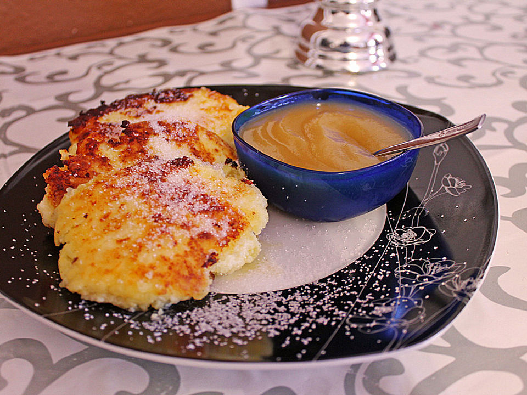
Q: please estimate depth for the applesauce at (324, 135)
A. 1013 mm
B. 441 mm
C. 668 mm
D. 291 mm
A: B.
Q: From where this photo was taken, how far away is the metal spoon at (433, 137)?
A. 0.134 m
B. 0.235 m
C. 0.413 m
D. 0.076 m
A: C.
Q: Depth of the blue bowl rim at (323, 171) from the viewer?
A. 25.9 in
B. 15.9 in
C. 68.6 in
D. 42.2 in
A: B.
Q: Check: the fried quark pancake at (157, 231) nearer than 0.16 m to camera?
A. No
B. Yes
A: A.
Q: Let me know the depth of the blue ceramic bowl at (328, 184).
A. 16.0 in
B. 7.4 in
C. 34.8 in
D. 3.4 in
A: A.
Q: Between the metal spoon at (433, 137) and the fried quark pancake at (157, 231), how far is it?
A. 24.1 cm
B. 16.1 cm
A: B.
